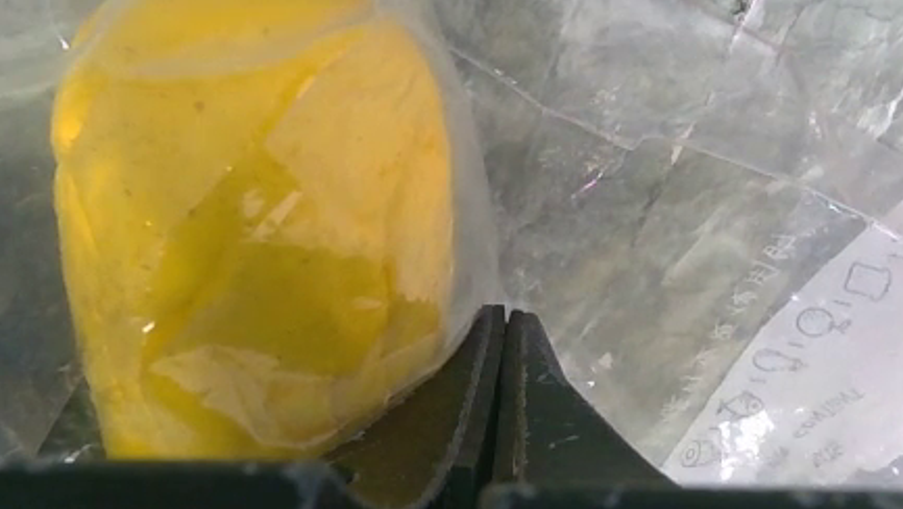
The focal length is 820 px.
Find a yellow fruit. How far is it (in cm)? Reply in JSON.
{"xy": [251, 142], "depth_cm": 9.1}
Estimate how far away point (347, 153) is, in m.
0.10
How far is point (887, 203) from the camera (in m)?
0.20
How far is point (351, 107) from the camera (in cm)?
9.7
